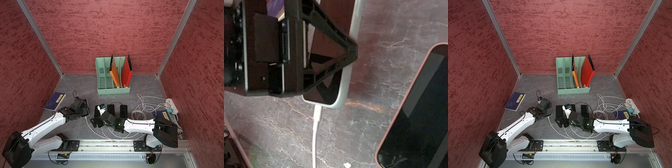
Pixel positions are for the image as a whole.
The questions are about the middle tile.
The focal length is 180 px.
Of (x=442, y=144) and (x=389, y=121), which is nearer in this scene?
(x=442, y=144)

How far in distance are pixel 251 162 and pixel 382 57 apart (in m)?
0.28

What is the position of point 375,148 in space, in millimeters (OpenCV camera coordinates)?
(46, 71, 210)

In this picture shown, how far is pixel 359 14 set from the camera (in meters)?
0.18

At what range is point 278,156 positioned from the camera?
28.4cm

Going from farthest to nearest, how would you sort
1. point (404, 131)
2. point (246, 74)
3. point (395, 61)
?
1. point (395, 61)
2. point (404, 131)
3. point (246, 74)

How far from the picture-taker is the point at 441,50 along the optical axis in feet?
0.68

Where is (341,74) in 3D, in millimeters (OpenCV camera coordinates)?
(5, -8, 178)

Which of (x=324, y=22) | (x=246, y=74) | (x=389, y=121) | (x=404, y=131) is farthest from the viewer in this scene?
(x=389, y=121)

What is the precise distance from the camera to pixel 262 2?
0.364 feet

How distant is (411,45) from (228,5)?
207 millimetres

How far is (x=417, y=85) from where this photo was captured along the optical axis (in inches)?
8.12

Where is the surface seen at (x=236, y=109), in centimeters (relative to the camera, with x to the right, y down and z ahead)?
(-22.8, 5.5, 40.8)

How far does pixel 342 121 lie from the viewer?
9.76 inches

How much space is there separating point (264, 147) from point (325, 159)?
134 mm

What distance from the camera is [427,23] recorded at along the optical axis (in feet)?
0.80

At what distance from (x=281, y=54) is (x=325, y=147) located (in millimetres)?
163

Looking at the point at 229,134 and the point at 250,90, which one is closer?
the point at 250,90

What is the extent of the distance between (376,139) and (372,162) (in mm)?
25

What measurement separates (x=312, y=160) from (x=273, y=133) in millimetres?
100

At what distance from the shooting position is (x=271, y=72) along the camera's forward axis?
0.12 m

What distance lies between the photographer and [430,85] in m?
0.20

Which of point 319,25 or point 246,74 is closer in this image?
point 246,74
